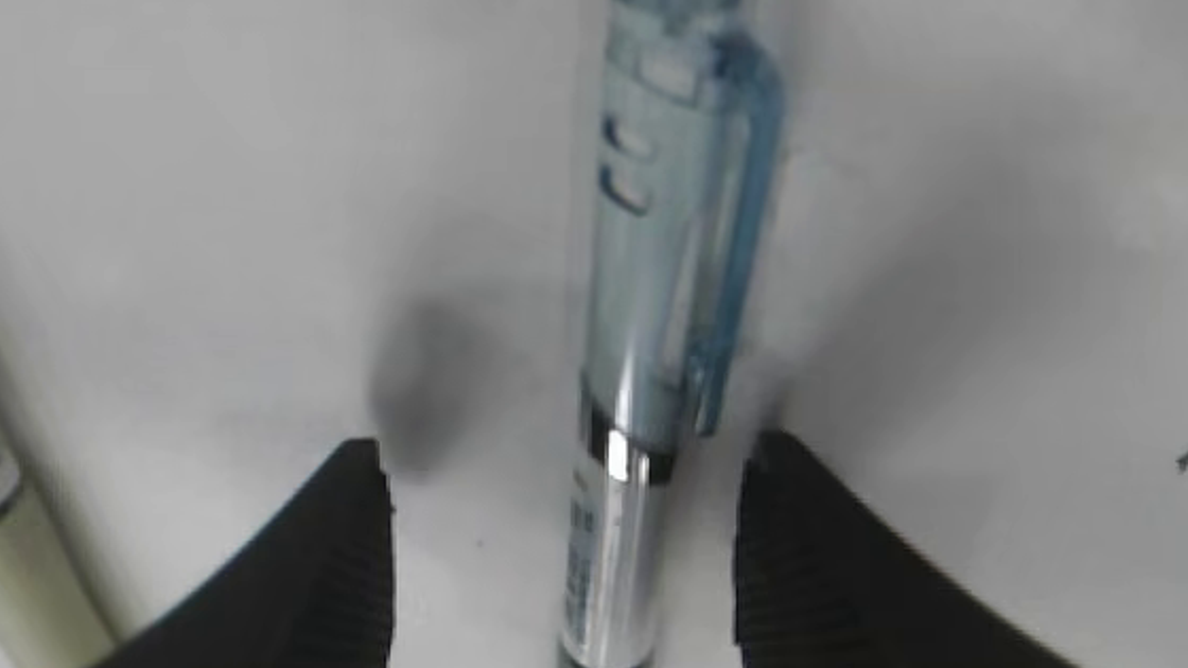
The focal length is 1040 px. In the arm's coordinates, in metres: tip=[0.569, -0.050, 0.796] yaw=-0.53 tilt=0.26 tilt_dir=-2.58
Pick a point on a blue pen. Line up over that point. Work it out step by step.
Blue pen: pixel (648, 459)
Where the gripper would land: (558, 466)
Error right in the image: about 0.010 m
Error up in the image: about 0.009 m
Image right, in the arm's axes = (cos(yaw), sin(yaw)) = (cos(-0.53), sin(-0.53)) = (0.863, -0.506)
Image up, in the arm's axes = (-sin(yaw), cos(yaw)) = (0.506, 0.863)
Move = error right * image right + error up * image up = 0.010 * (0.863, -0.506) + 0.009 * (0.506, 0.863) = (0.013, 0.003) m
Target = tip + move = (0.569, -0.050) + (0.013, 0.003) = (0.582, -0.047) m
Distance to move = sqrt(0.013^2 + 0.003^2) = 0.013 m
Lined up before moving (within 0.02 m)? 0.013 < 0.02, so yes
